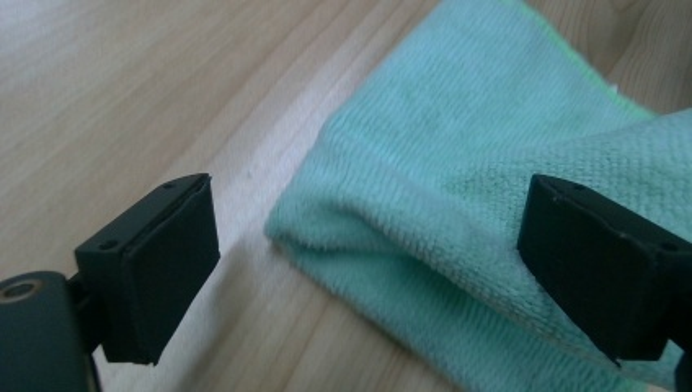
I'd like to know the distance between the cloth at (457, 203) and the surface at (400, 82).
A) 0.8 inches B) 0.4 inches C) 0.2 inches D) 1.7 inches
D)
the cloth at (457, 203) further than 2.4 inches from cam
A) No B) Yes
B)
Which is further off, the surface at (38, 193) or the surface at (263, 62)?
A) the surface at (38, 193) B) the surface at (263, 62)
B)
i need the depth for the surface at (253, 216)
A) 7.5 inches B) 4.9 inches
B)
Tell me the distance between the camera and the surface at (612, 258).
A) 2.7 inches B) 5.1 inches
A)
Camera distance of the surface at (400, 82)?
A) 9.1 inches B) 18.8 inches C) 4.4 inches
C)
